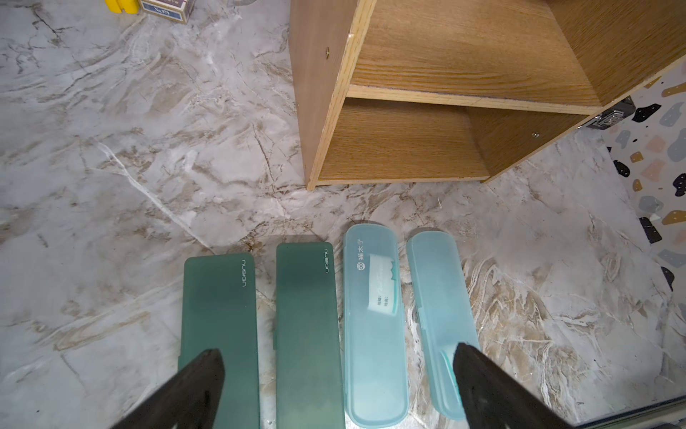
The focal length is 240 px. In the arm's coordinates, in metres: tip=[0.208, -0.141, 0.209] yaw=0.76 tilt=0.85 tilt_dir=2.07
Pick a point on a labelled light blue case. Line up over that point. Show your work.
Labelled light blue case: pixel (441, 297)
Spot straight below the gripper: (293, 332)
Error right in the picture ≈ 0.191 m
Error up in the picture ≈ 0.036 m
Picture right, in the arm's axes = (cos(yaw), sin(yaw)) = (cos(0.76), sin(0.76)) = (0.725, 0.689)
Picture up, in the arm's axes = (-sin(yaw), cos(yaw)) = (-0.689, 0.725)
Move = error right × picture right + error up × picture up = 0.191 × (0.725, 0.689) + 0.036 × (-0.689, 0.725) = (0.114, 0.158) m
New position = tip + move = (0.208, -0.141) + (0.114, 0.158) = (0.322, 0.017) m
Distance to move = √(0.114² + 0.158²) = 0.195 m
Lined up to begin with (within 0.02 m)? 0.195 ≥ 0.02, so no
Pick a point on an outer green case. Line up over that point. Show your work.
Outer green case: pixel (220, 306)
Spot straight below the gripper: (293, 332)
Error right in the picture ≈ -0.075 m
Error up in the picture ≈ 0.026 m
Picture right, in the arm's axes = (cos(yaw), sin(yaw)) = (cos(0.76), sin(0.76)) = (0.725, 0.689)
Picture up, in the arm's axes = (-sin(yaw), cos(yaw)) = (-0.689, 0.725)
Move = error right × picture right + error up × picture up = -0.075 × (0.725, 0.689) + 0.026 × (-0.689, 0.725) = (-0.072, -0.033) m
New position = tip + move = (0.208, -0.141) + (-0.072, -0.033) = (0.136, -0.174) m
Distance to move = √((-0.072)² + (-0.033)²) = 0.079 m
Lined up to begin with (within 0.02 m)? 0.079 ≥ 0.02, so no
